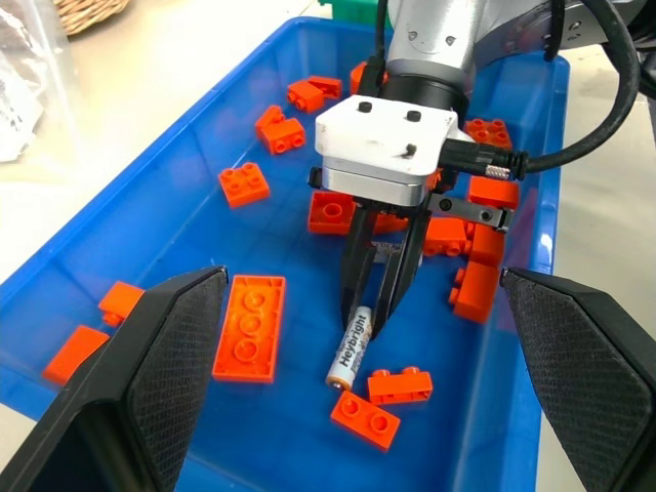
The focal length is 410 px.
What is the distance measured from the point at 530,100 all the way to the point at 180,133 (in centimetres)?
26.3

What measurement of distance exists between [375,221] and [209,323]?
154mm

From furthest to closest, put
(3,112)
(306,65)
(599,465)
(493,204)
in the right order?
(306,65) → (3,112) → (493,204) → (599,465)

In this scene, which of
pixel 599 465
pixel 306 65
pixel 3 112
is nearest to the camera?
pixel 599 465

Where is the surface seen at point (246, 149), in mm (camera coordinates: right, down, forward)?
(-66, -79, 323)

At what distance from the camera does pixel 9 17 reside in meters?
0.293

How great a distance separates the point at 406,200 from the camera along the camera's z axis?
0.164 meters

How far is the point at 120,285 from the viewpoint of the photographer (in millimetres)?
223

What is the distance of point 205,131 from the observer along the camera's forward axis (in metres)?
0.272

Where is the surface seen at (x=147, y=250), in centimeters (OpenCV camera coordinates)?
(-11.2, 0.2, 24.8)

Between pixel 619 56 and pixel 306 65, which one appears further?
pixel 306 65

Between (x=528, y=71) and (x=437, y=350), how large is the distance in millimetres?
230

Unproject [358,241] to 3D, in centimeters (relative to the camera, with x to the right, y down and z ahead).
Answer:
(1.6, -0.3, 22.3)

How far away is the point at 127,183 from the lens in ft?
0.726

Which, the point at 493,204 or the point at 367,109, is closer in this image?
the point at 367,109

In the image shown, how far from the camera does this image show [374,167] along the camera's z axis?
15.6 centimetres

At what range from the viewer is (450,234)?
0.246m

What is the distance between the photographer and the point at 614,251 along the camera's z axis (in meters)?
0.250

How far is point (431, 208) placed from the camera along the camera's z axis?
20.9cm

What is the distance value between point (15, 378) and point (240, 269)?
0.124 m

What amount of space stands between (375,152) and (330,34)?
247mm

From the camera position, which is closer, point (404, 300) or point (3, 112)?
point (404, 300)

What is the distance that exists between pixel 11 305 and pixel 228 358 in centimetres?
9.9
